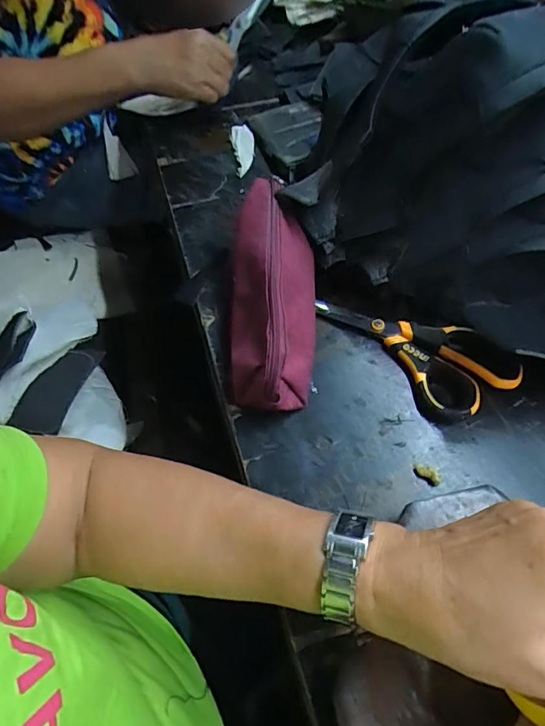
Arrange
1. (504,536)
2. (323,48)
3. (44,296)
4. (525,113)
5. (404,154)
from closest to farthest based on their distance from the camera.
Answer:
(504,536), (525,113), (404,154), (323,48), (44,296)

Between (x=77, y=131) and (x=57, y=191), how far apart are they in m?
0.104

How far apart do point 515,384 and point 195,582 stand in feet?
0.928

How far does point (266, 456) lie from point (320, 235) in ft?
0.660

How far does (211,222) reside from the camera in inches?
21.05

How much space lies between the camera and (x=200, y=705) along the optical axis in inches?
13.38

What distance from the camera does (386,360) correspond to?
0.412 meters

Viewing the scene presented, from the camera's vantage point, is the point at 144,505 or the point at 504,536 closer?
the point at 504,536

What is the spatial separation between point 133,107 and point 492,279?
55.0cm

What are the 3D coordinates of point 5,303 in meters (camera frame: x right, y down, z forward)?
(-0.433, -0.097, 0.762)

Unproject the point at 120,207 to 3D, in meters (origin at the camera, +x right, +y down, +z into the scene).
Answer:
(-0.256, -0.262, 0.791)

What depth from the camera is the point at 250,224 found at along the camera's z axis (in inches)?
16.24

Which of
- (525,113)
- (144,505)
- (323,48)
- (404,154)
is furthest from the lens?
(323,48)

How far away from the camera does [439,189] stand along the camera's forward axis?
1.196 ft

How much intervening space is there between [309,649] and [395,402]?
0.630ft

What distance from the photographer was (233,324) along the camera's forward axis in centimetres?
40.2

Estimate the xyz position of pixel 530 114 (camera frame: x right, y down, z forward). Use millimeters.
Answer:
(180, -174, 329)

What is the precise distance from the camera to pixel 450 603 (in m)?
0.204

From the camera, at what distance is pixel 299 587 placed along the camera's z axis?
0.793 feet

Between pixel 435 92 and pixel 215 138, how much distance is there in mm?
320

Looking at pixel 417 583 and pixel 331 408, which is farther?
pixel 331 408

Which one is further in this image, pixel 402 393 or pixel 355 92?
pixel 355 92

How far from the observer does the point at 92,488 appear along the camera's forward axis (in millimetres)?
287
